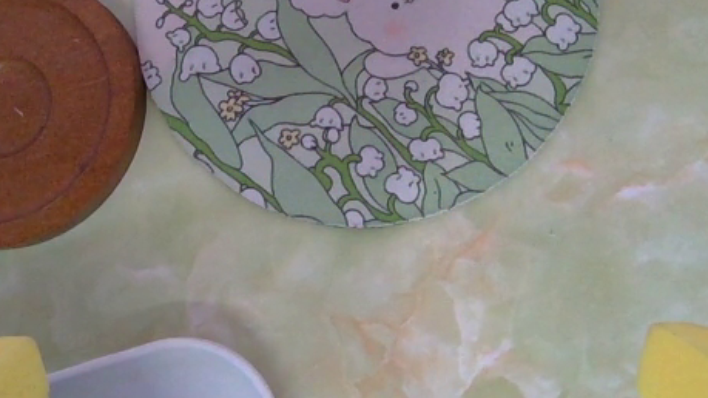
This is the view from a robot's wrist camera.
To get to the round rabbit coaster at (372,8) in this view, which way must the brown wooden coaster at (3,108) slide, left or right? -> right
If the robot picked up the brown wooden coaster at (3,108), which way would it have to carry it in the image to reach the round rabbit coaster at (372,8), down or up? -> up
